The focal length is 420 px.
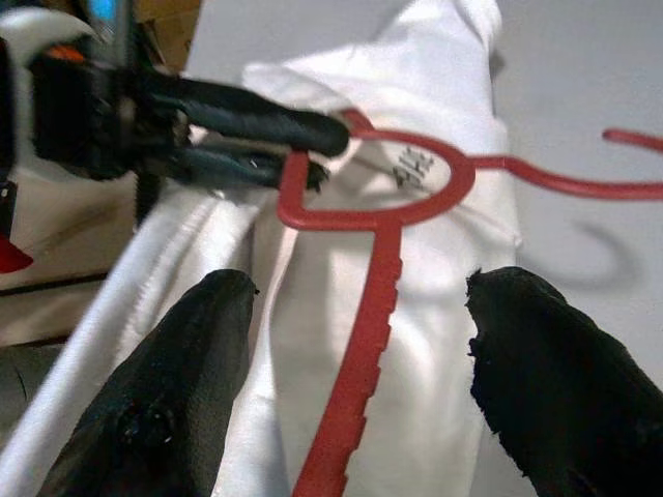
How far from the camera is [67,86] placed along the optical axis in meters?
0.143

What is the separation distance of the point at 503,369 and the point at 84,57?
164 mm

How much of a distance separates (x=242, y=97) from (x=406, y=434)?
0.155 metres

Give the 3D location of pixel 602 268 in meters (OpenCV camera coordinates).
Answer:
(0.155, 0.014, 0.235)

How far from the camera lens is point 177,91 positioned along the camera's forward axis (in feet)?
0.532

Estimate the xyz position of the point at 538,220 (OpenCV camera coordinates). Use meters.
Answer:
(0.124, -0.014, 0.248)

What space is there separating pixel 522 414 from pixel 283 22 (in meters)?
0.348

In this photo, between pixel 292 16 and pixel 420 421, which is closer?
pixel 420 421

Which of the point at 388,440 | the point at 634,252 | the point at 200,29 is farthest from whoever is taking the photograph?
the point at 200,29

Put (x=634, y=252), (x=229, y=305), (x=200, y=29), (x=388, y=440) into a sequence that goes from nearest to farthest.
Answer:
(x=229, y=305)
(x=388, y=440)
(x=634, y=252)
(x=200, y=29)

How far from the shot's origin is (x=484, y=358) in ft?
0.299

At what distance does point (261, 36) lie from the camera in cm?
32.9

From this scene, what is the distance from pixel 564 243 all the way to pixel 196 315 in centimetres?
23.0

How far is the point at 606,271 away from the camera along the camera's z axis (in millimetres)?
234

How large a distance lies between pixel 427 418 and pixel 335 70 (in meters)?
0.240

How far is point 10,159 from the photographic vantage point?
0.148m

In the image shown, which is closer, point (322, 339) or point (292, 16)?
point (322, 339)

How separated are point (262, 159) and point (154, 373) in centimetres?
11.3

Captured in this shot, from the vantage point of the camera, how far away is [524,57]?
1.089ft

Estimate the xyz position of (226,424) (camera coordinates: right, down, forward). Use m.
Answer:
(-0.021, 0.036, 0.083)

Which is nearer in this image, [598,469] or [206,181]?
[598,469]

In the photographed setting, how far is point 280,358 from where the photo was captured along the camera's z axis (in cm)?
19.6

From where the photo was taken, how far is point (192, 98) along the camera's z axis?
0.527ft
